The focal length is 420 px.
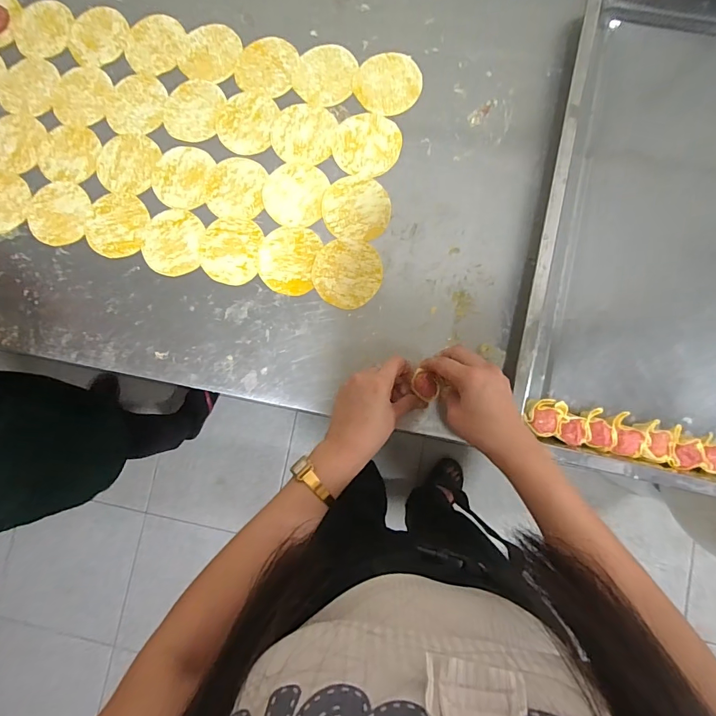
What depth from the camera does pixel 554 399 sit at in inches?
18.30

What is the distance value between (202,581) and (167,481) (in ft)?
3.354

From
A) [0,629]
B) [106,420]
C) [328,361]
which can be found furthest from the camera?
[0,629]

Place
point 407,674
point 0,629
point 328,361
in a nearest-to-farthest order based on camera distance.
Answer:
point 407,674
point 328,361
point 0,629

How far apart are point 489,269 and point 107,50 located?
0.567m

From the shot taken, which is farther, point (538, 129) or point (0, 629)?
point (0, 629)

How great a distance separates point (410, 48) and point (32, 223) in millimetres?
522

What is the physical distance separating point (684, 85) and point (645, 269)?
23.4 centimetres

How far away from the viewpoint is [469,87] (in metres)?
0.514

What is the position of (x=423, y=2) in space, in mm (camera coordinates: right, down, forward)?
(84, -455, 528)

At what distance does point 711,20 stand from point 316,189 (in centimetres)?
52.6

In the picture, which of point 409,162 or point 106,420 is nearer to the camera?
point 409,162

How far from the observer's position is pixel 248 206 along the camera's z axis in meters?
0.508

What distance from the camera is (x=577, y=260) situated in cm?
49.2

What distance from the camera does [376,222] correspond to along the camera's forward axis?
1.649 feet

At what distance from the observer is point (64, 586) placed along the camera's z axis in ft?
4.450

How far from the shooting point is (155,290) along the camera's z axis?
0.504 m

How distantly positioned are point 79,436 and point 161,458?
0.540m

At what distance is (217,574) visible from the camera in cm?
33.7

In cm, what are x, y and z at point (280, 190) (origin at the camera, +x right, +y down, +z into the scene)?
(-9.6, -20.9, 51.0)

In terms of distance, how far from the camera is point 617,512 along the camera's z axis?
1.253 m

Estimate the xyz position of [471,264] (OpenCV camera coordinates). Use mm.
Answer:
(135, -113, 499)

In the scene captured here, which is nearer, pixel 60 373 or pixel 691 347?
pixel 691 347
